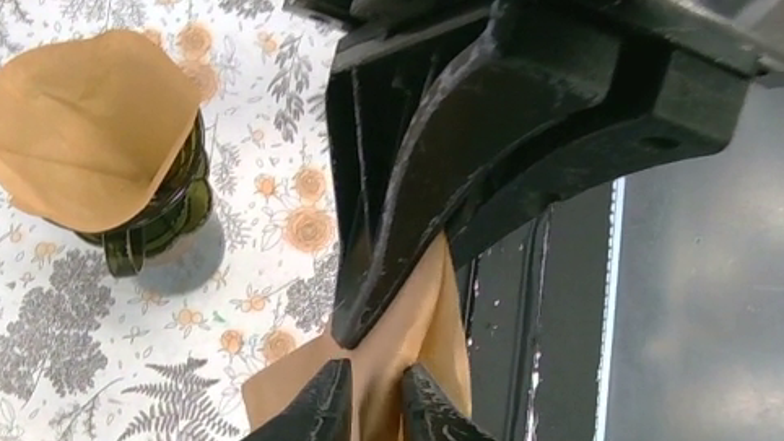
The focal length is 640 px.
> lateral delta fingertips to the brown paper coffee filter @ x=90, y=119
left 169mm
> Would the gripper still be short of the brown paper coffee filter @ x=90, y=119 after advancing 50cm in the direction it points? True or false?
false
